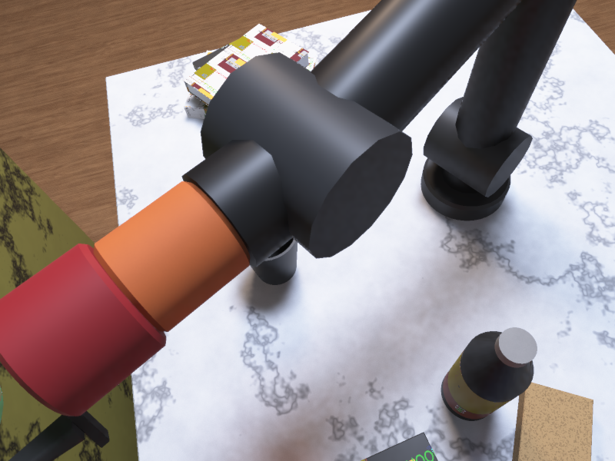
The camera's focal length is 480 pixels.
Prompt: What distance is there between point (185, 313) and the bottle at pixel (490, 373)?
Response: The actual distance between point (185, 313) and the bottle at pixel (490, 373) is close to 11.2 in.

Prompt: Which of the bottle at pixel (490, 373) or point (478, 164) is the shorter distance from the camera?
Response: Weighing the bottle at pixel (490, 373) against point (478, 164) for camera distance, the nearer is the bottle at pixel (490, 373).

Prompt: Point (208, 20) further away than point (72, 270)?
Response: yes

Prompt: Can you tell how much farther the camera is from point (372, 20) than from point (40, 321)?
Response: The offset in depth of point (372, 20) relative to point (40, 321) is 2.9 in.

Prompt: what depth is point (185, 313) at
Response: The camera is separated from point (185, 313) by 10.4 in.

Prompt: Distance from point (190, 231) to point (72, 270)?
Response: The Euclidean distance from point (72, 270) to point (190, 231) measures 2.3 in.

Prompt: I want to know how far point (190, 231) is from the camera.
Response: The distance between the camera and point (190, 231) comes out to 9.9 in.

